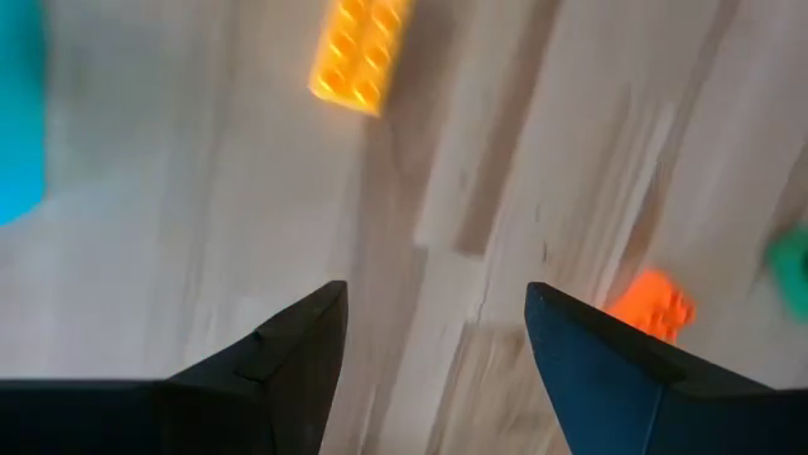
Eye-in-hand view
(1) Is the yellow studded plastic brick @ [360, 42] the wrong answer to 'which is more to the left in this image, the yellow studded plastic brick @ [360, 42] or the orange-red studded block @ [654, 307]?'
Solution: No.
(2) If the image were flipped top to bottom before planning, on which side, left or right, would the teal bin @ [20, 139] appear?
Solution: Left.
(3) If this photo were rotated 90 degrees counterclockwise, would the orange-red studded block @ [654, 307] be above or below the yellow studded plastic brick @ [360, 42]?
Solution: Above.
